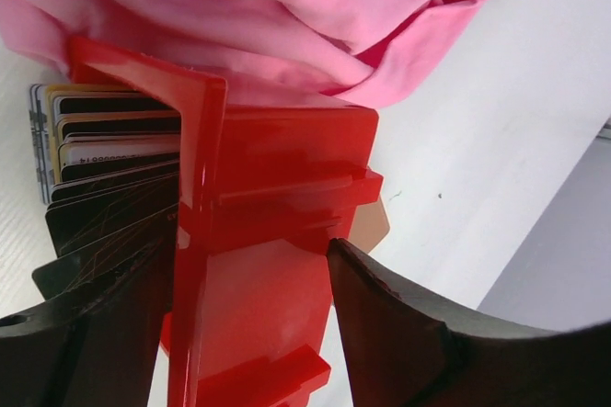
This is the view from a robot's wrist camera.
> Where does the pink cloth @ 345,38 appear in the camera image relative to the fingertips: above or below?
above
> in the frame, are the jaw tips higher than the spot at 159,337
yes
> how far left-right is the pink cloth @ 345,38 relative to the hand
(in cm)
right: 5 cm
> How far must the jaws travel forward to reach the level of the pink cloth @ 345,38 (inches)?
4 in
